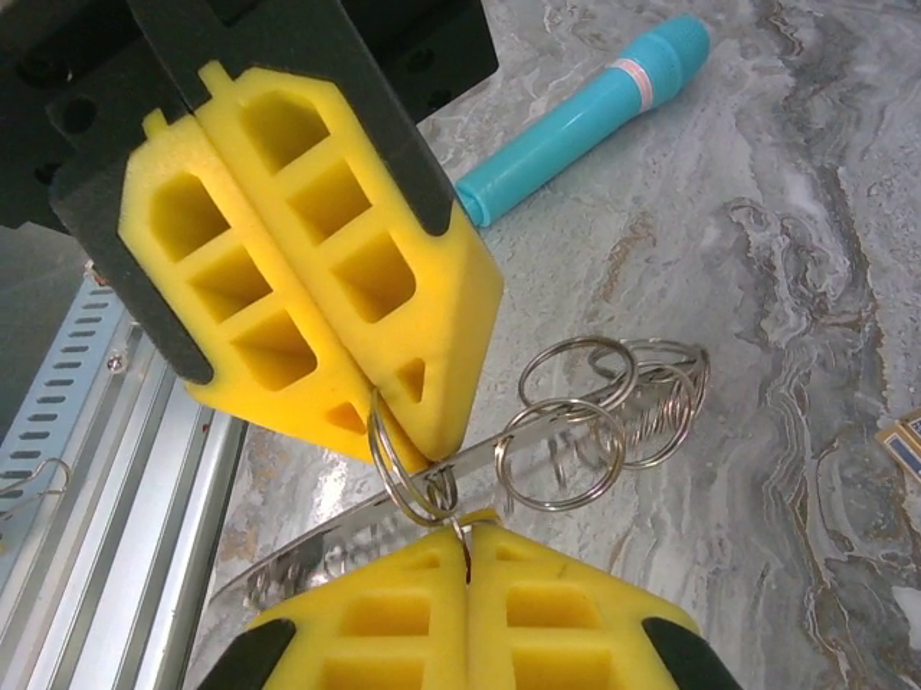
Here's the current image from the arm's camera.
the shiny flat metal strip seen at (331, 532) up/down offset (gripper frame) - 11.2cm down
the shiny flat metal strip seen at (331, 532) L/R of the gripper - Left
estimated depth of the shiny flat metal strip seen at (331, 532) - 25.2cm
